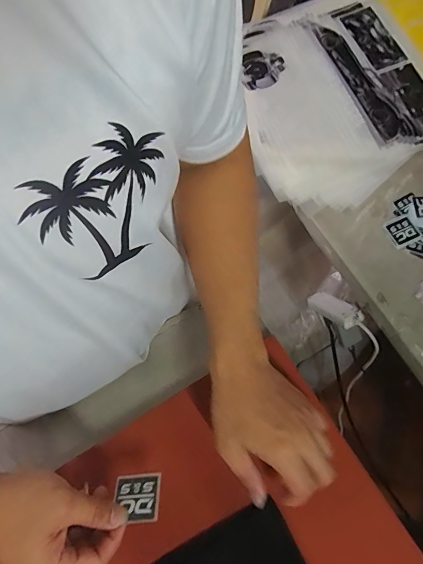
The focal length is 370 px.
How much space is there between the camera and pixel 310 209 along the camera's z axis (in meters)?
0.62

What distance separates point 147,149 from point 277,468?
0.893 ft

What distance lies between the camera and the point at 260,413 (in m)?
0.32

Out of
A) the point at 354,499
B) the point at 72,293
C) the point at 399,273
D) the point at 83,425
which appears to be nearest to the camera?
the point at 72,293

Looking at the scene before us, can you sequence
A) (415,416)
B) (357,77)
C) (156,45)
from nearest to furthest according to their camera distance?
(156,45), (357,77), (415,416)

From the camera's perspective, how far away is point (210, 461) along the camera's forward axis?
1.269ft

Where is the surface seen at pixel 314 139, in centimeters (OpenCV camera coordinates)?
(17.8, -24.7, 64.6)

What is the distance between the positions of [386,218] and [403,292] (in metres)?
0.13

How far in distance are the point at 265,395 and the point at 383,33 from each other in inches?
29.68

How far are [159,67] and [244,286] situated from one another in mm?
208

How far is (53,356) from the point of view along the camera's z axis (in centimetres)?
28.4

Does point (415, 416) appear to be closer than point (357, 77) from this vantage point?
No

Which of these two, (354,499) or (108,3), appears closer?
(108,3)

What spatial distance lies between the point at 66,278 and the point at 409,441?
1.46 m

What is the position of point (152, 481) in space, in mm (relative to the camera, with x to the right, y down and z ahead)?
(-56, 188, 354)

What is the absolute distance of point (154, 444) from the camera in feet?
1.31

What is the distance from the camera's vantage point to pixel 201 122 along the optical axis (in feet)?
0.89

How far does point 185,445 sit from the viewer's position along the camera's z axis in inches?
15.59

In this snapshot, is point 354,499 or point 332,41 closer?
point 354,499

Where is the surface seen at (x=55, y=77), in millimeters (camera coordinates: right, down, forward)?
(-64, -83, 152)

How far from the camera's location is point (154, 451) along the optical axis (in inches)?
15.66

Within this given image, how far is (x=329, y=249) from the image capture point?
61.6 cm

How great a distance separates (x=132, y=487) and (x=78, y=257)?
248 mm
